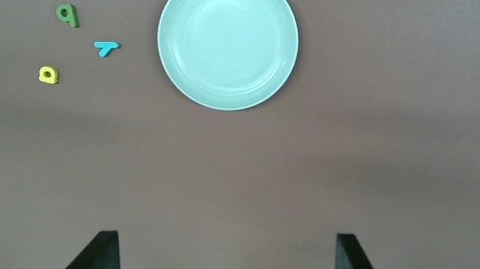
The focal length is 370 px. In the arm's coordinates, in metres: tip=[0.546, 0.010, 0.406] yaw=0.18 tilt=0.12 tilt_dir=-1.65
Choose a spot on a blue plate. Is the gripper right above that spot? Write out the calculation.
Blue plate: pixel (228, 29)
Spot straight below the gripper: (253, 84)
Gap right in the image: about -0.036 m
Gap up in the image: about 0.082 m
Image right, in the arm's axes = (cos(yaw), sin(yaw)) = (cos(0.18), sin(0.18)) = (0.984, 0.179)
Image up, in the arm's axes = (-sin(yaw), cos(yaw)) = (-0.179, 0.984)
Move = gap right * image right + gap up * image up = -0.036 * (0.984, 0.179) + 0.082 * (-0.179, 0.984) = (-0.050, 0.074) m
New position = tip + move = (0.546, 0.010) + (-0.050, 0.074) = (0.496, 0.084) m
Distance to move = sqrt((-0.050)^2 + 0.074^2) = 0.089 m
Lined up (within 0.02 m)? 0.089 >= 0.02, so no
